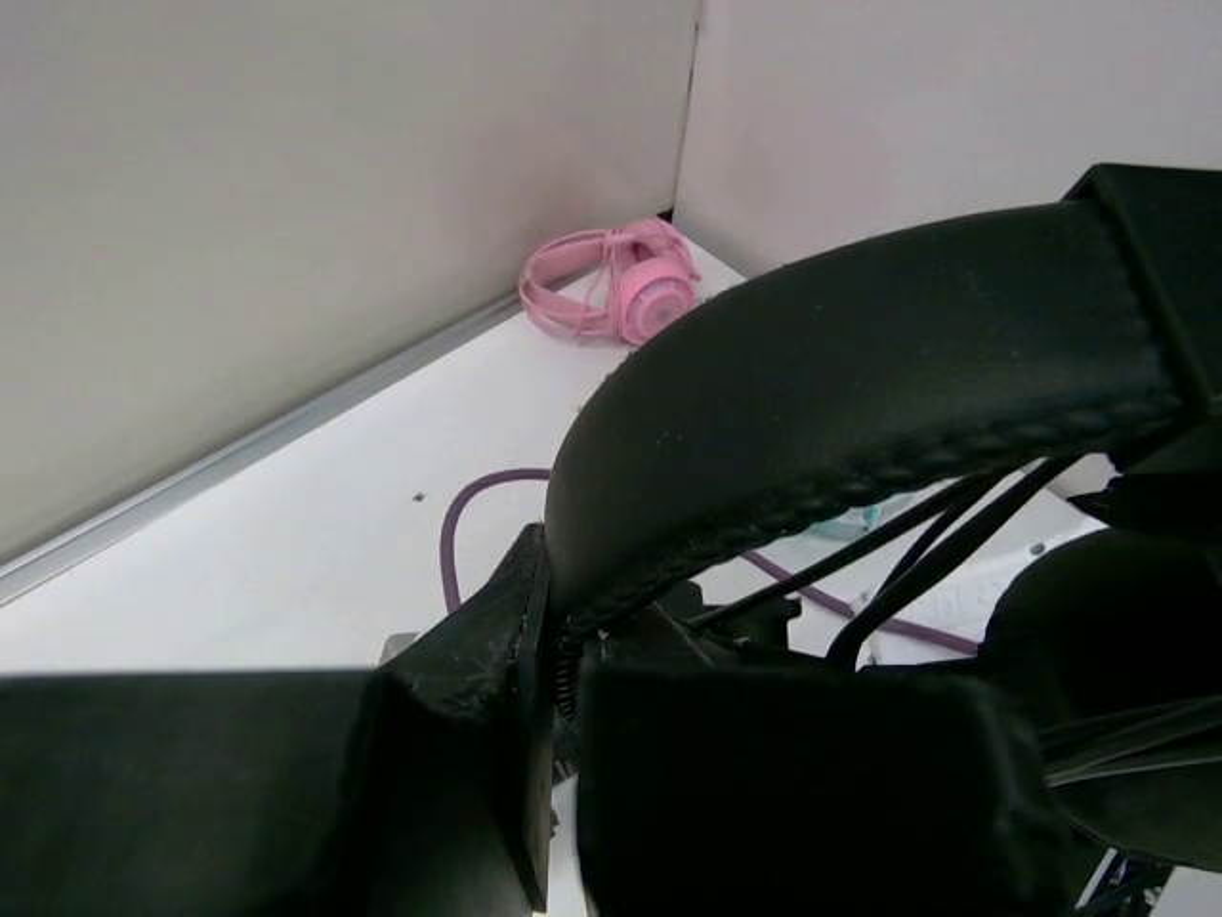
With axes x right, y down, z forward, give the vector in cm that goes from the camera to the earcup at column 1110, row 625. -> (11.1, 3.6, 16.5)
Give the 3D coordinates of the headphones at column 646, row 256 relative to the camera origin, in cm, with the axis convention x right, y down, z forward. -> (4.2, -25.1, 90.4)
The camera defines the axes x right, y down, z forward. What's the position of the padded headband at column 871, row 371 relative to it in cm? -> (2.4, -0.9, 7.0)
